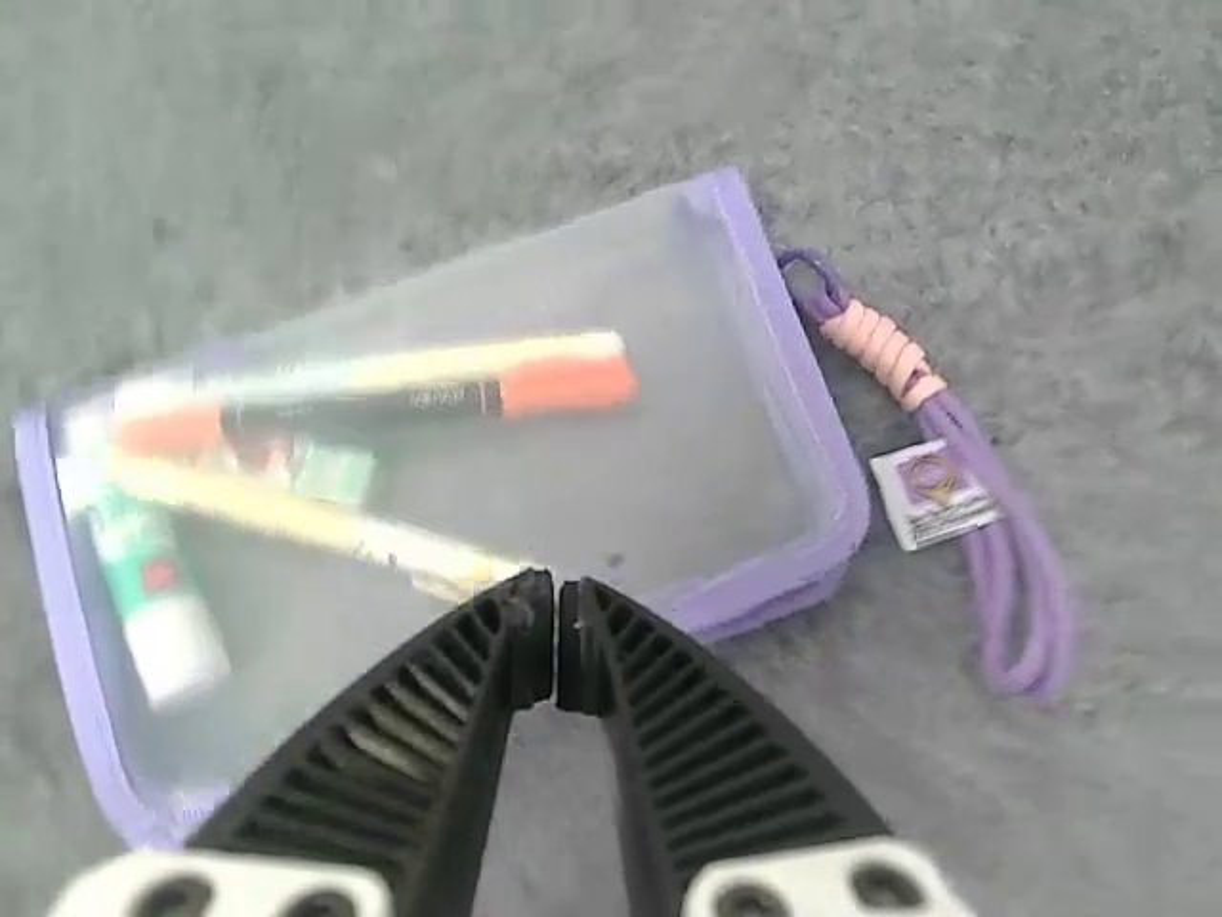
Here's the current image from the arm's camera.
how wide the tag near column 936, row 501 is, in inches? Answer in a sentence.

Measured across, the tag near column 936, row 501 comes to 1.2 inches.

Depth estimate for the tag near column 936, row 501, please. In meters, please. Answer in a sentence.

The z-distance from the camera to the tag near column 936, row 501 is 0.266 meters.

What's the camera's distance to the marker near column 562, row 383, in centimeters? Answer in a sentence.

The distance from the camera to the marker near column 562, row 383 is 27.9 centimeters.

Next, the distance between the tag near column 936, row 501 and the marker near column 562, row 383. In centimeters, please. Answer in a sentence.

As the crow flies, the tag near column 936, row 501 to the marker near column 562, row 383 is 12.3 centimeters.

